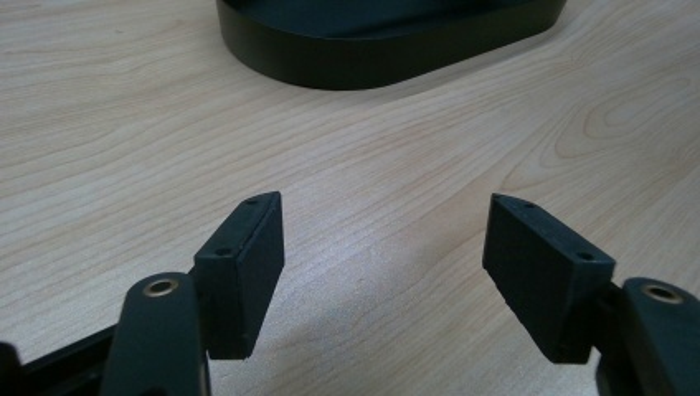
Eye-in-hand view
### What's the depth to the surface at (248, 335)? I need it in inches. Leave out the unit.
2.8

### Tell me the distance between the camera and the surface at (548, 70). I need it in inches. Leave out the unit.
9.6

### Depth to the surface at (321, 38), please. I need it in inches. Leave out the unit.
7.3

### Distance of the surface at (297, 70) from camera < 4.6 in?
No.

### Distance, the surface at (517, 30) to the surface at (548, 70)? I need it in inches. Leave out the unit.
1.5

### What is the Euclidean distance between the surface at (248, 335) and the surface at (436, 340)? I need it in inches. Leave out the unit.
3.0

